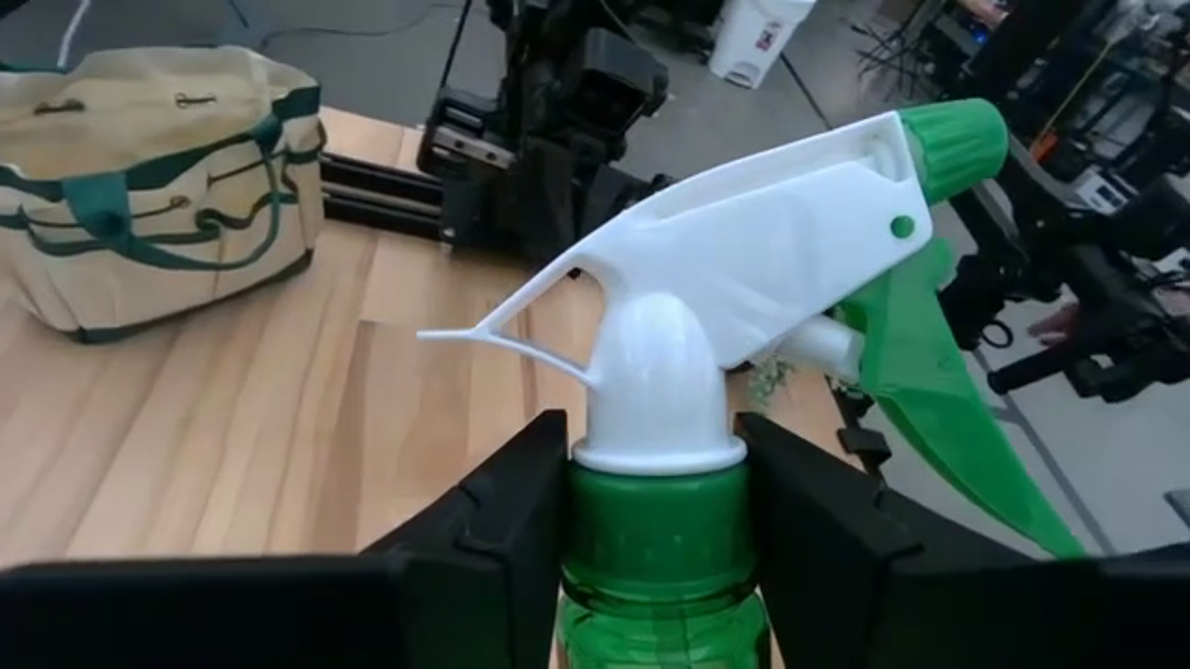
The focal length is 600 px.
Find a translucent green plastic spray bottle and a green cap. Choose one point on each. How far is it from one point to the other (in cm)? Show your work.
Translucent green plastic spray bottle: at (774, 238), depth ≈ 8.9 cm
Green cap: at (956, 129), depth ≈ 10.4 cm
Gap in the image plane ≈ 4.3 cm
Depth gap = 10.4 - 8.9 = 1.5 cm
Total distance = sqrt(gap in the image plane^2 + depth gap^2) = sqrt(4.3^2 + 1.5^2) = 4.6 cm
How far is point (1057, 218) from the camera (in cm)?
66.7
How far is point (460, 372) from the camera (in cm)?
49.1
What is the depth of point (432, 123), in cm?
35.0
